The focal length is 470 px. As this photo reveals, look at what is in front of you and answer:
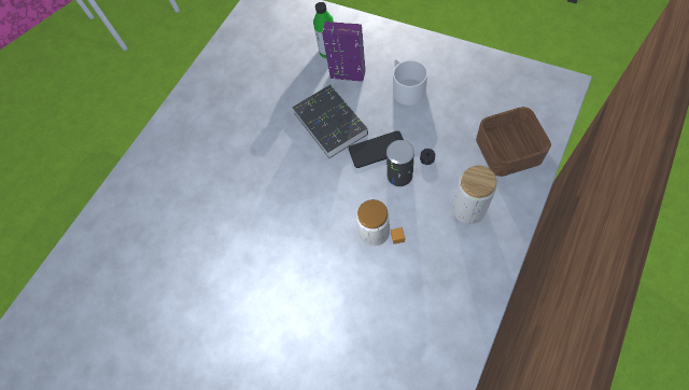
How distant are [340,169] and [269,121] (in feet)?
0.87

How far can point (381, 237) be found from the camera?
1103 mm

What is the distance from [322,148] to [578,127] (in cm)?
148.9

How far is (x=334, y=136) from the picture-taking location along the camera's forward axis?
1267mm

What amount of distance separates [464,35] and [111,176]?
6.349ft

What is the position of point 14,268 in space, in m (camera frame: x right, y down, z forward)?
(-1.537, 0.344, 2.168)

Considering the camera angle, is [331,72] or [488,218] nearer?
[488,218]

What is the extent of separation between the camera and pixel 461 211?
3.625 feet

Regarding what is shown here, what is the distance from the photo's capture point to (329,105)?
131.5 centimetres

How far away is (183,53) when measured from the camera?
8.780 ft

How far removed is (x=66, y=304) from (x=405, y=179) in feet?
2.96

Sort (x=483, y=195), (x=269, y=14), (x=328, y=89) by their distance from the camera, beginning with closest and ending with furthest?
(x=483, y=195)
(x=328, y=89)
(x=269, y=14)

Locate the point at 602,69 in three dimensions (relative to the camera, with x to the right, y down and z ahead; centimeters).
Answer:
(126.2, -61.1, 234.5)

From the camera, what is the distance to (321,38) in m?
1.36

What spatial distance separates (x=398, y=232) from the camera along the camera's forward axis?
1125mm

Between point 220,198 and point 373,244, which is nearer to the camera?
point 373,244

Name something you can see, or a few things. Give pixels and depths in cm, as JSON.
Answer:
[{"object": "book", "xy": [329, 121], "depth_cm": 129.1}, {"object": "box", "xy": [345, 51], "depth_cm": 128.2}, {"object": "mug", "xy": [409, 78], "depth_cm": 135.6}, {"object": "jar", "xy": [374, 222], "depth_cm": 104.5}]

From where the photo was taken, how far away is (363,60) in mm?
1333
